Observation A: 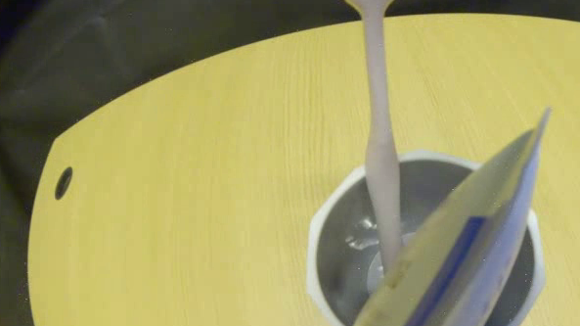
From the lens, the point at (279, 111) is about 340 millimeters away.
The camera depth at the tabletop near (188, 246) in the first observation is 286 millimeters.
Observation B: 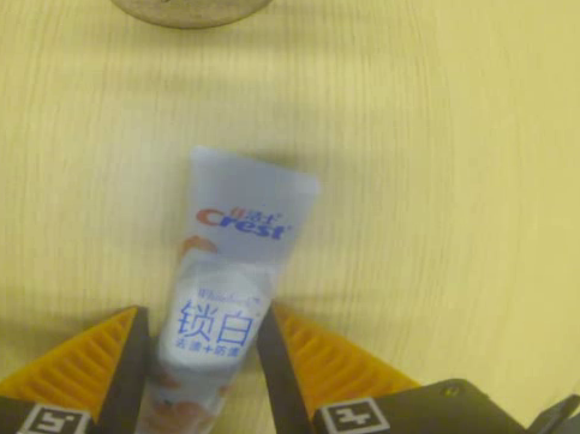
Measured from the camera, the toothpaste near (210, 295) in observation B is 130 millimeters away.
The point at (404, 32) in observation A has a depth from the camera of 374 millimeters.
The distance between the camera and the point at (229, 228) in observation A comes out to 281 millimeters.
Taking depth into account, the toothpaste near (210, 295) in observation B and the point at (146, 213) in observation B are 47 millimeters apart.
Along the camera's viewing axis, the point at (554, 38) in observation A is 312 millimeters out.
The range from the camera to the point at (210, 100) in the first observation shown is 398 millimeters.
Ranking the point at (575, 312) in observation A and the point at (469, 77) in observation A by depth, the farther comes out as the point at (469, 77) in observation A.
